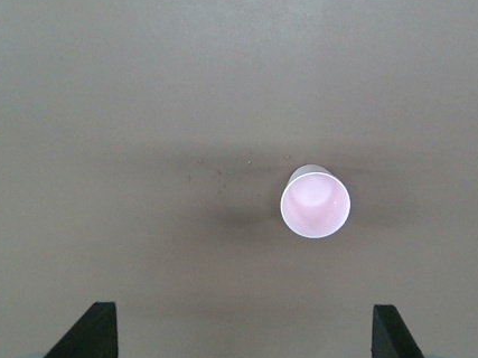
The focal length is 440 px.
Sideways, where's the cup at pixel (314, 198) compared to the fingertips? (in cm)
6.0 to the right
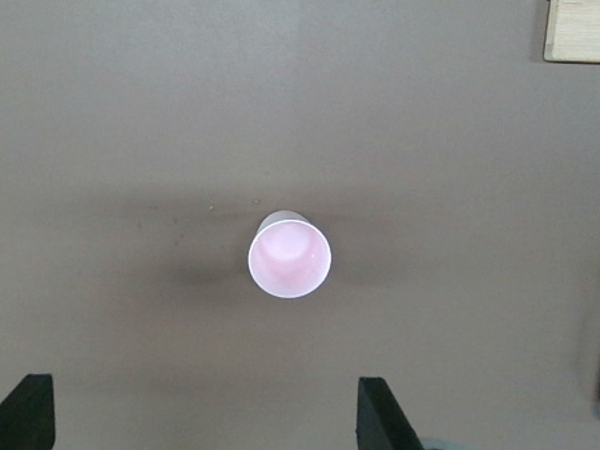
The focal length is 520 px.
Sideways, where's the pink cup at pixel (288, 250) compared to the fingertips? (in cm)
6.0 to the right
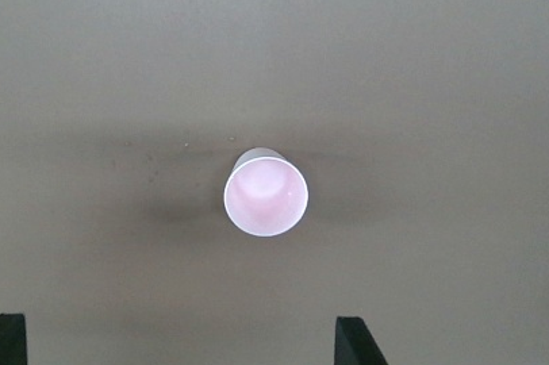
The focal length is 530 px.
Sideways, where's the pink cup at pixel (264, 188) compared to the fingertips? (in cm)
6.0 to the right
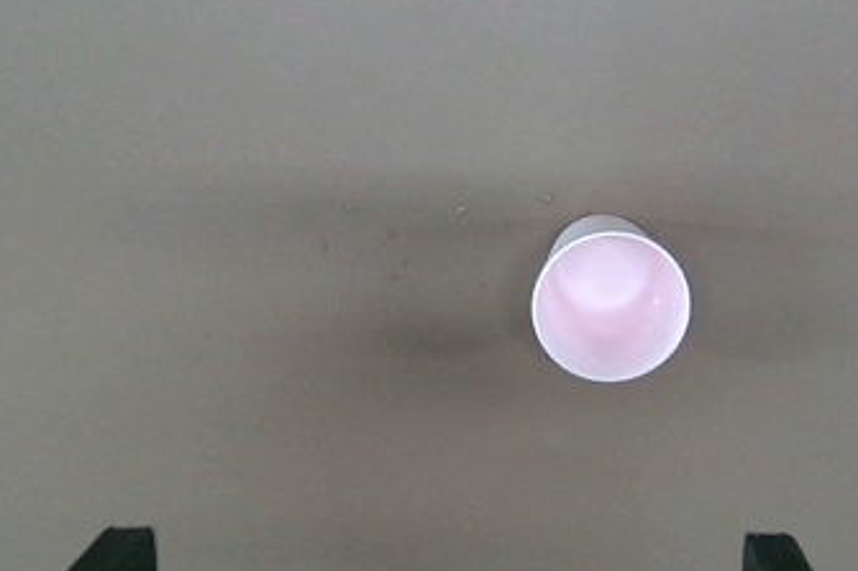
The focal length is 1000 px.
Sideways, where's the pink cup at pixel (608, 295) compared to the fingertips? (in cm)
6.1 to the right
